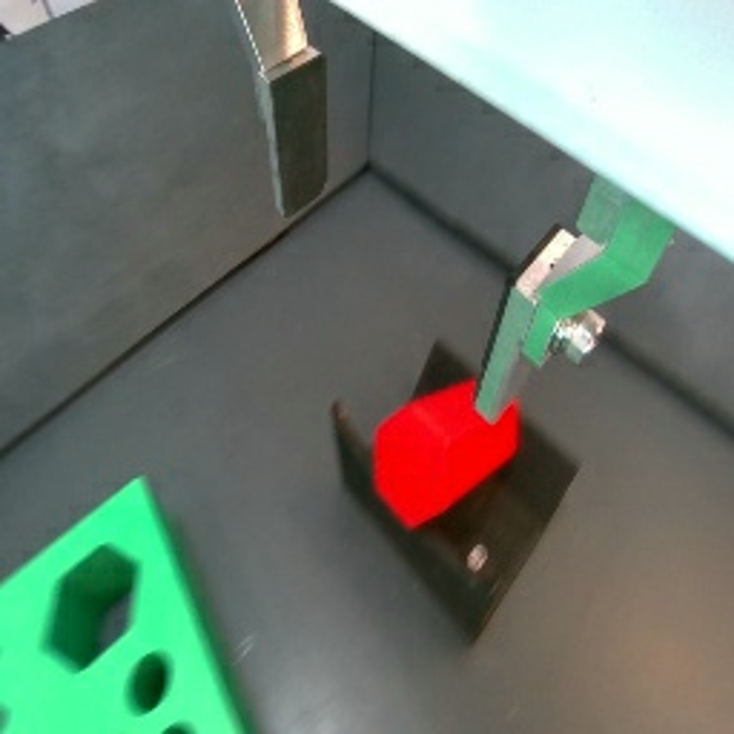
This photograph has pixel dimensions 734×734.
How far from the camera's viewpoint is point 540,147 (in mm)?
405

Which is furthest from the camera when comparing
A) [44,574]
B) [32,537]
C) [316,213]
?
[316,213]

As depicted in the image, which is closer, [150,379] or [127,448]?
[127,448]

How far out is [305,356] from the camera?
1.290ft

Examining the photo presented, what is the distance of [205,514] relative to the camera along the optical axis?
12.91 inches

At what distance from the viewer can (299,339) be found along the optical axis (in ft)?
1.321

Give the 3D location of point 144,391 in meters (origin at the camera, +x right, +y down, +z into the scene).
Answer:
(-0.185, 0.014, 0.387)

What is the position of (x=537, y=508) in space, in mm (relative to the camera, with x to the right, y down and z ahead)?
(120, 70, 300)

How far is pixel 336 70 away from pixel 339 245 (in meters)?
0.154

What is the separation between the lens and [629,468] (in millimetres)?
322

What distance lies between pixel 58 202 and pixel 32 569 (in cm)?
23.2

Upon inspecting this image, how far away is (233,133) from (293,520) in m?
0.292

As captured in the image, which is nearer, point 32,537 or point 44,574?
point 44,574

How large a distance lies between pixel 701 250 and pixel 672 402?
0.291 feet

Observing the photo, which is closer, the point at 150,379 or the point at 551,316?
the point at 551,316

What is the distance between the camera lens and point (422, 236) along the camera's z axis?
0.459 metres

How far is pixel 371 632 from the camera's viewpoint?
0.923 ft

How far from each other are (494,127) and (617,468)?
25.8 centimetres

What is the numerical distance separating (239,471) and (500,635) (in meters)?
0.201

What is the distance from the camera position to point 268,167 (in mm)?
456

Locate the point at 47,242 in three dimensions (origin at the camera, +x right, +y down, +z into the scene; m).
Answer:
(-0.260, -0.080, 0.372)

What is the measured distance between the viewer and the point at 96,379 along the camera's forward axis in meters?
0.392

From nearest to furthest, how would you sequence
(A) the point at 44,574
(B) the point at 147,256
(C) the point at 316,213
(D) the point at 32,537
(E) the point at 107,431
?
1. (A) the point at 44,574
2. (D) the point at 32,537
3. (E) the point at 107,431
4. (B) the point at 147,256
5. (C) the point at 316,213
